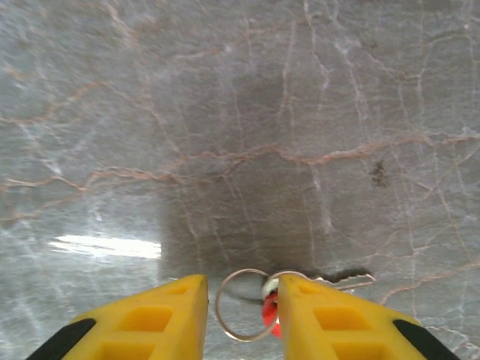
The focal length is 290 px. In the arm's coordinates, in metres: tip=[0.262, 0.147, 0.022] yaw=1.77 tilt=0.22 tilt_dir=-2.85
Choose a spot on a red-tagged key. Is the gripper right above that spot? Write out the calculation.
Red-tagged key: at (268, 315)
Going straight down, the gripper lands at: (244, 272)
Error right in the image ≈ 0.009 m
Error up in the image ≈ -0.017 m
Image right, in the arm's axes = (cos(yaw), sin(yaw)) = (cos(1.77), sin(1.77)) = (-0.198, 0.980)
Image up, in the arm's axes = (-sin(yaw), cos(yaw)) = (-0.980, -0.198)
Move = error right · image right + error up · image up = 0.009 · (-0.198, 0.980) + (-0.017) · (-0.980, -0.198) = (0.015, 0.012) m
Target = tip + move = (0.262, 0.147) + (0.015, 0.012) = (0.277, 0.159) m
Distance to move = √(0.015² + 0.012²) = 0.019 m
Lined up (within 0.02 m)? 0.019 < 0.02, so yes
